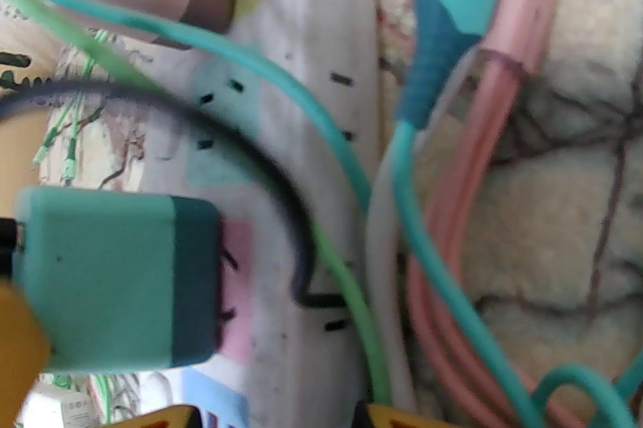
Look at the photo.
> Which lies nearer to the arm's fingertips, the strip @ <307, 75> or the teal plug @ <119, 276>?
The teal plug
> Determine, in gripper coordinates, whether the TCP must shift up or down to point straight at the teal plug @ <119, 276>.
Up
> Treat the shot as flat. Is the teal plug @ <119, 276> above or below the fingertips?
Above
